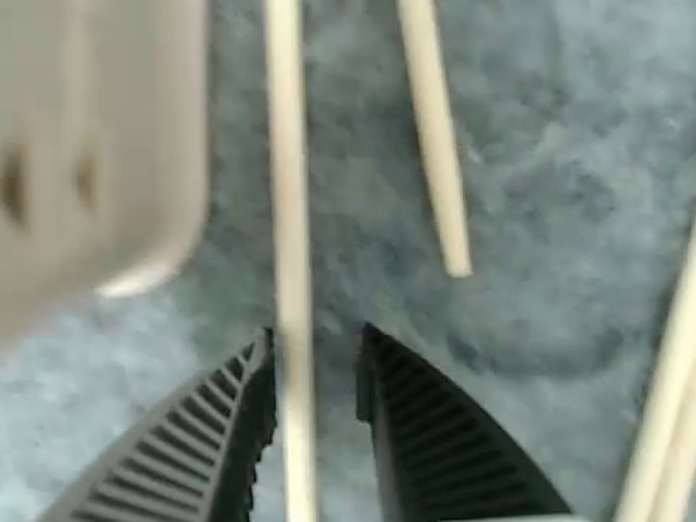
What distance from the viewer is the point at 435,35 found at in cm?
11.7

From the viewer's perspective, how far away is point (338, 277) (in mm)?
132

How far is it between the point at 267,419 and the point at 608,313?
0.238 ft

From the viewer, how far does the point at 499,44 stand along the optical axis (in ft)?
0.39

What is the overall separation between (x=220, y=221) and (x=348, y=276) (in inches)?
1.12

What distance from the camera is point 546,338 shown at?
0.440 ft

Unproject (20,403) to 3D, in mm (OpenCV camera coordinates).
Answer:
(-72, 31, 140)

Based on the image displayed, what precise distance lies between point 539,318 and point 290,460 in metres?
0.06

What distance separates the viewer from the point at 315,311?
134 millimetres

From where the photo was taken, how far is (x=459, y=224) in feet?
0.41

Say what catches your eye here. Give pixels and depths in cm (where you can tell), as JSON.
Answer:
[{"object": "pale wooden chopstick", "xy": [284, 182], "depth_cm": 12.4}, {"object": "beige perforated plastic basket", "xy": [27, 139]}, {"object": "tabletop", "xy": [574, 128], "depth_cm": 12.3}]

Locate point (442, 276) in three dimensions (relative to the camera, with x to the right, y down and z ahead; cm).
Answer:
(1.9, 0.3, 13.1)

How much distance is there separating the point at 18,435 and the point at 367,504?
8.0 centimetres

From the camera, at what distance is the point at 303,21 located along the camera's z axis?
0.12 metres

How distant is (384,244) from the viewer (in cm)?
12.9
